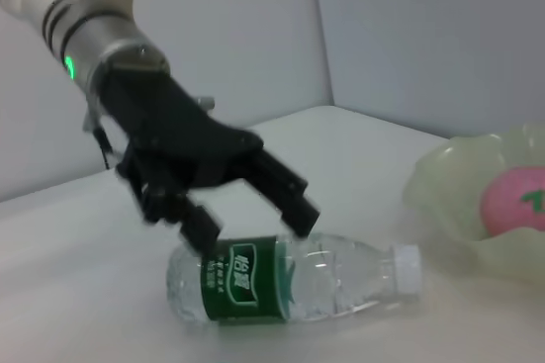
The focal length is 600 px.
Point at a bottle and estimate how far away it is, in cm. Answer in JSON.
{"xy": [321, 276], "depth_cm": 40.9}
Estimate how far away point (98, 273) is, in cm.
56.0
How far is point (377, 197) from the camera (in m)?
0.601
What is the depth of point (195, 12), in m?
0.844
